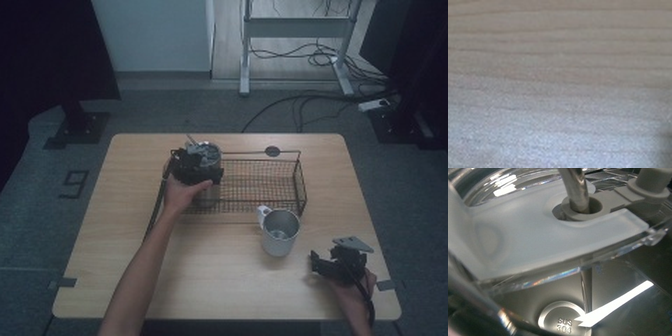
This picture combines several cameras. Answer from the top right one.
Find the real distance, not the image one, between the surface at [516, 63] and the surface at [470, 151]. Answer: 3.2 cm
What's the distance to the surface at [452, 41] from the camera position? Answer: 12.0 cm
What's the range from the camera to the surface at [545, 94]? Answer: 11.4 cm
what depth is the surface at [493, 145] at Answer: 10.5 cm
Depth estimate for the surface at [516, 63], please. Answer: 11.8 cm
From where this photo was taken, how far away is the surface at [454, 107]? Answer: 10.9 cm
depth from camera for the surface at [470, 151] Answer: 10.3 cm
